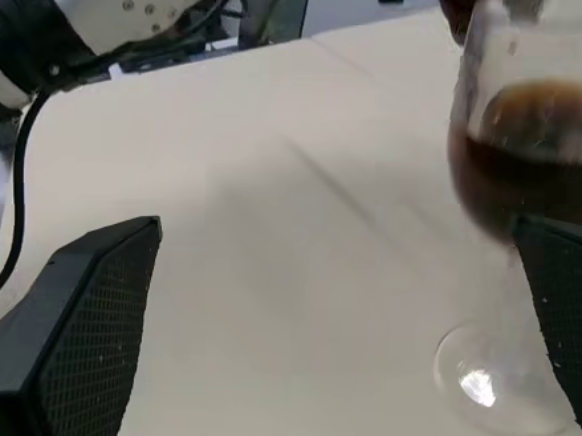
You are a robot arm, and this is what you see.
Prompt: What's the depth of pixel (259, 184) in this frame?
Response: 40.4 centimeters

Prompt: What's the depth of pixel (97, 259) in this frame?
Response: 7.4 centimeters

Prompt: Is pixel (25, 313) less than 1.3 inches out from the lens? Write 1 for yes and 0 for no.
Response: 0

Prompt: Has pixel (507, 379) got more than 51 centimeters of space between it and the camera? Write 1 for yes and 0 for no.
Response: 0

